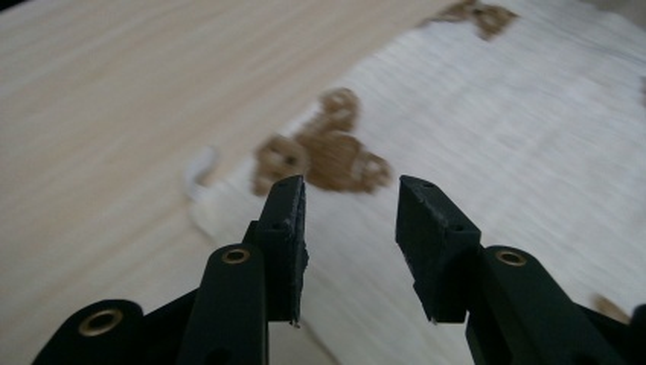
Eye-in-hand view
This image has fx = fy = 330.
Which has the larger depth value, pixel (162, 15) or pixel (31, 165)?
pixel (162, 15)
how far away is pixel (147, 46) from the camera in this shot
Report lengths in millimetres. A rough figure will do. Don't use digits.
two hundred twenty-three millimetres
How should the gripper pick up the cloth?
Pinch a corner or an edge gently between the jaws and lift slowly so it doesn't slip or snag.
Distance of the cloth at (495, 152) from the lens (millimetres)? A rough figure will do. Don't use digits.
one hundred seventy-nine millimetres
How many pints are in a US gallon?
There are 8 US pints in a US gallon.
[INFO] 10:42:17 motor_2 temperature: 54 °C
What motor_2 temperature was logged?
54 °C
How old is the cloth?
I can't tell the cloth's age from a photo.
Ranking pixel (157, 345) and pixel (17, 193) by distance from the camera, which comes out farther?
pixel (17, 193)
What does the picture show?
Two black gripper jaws are held above a white cloth with brown bear-like designs, lying on a light wood-look surface.
